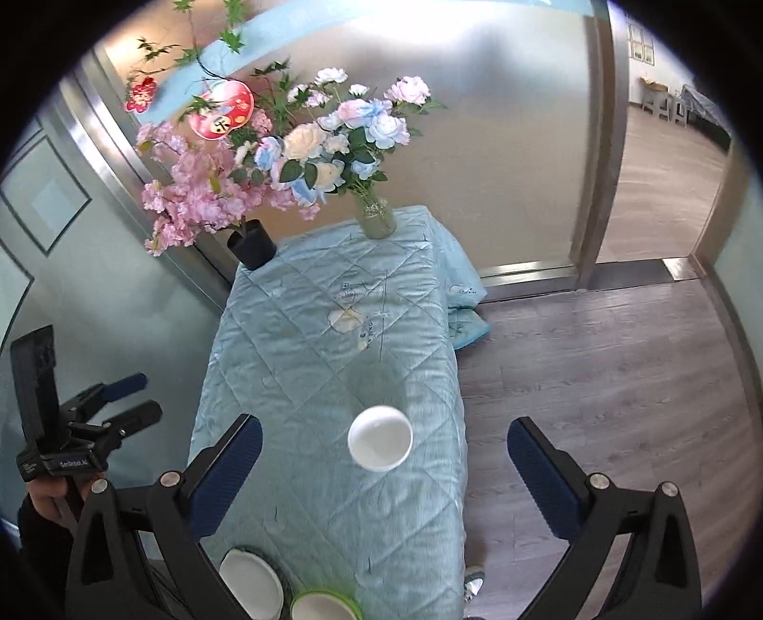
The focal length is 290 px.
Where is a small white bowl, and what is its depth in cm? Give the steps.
Position in the image: (380, 444)
Edges: (347, 439), (413, 439)
Size in pixels = 413 - 347 = 66 px
Actual size ≈ 9.2 cm
Depth = focal length * actual size / size in pixels = 290 * 9.2 / 66 = 40.4 cm
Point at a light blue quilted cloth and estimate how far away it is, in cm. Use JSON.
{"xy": [296, 363], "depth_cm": 54.4}
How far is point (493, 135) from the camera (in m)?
0.598
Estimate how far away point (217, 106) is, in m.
0.383
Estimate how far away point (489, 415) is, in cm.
81.8
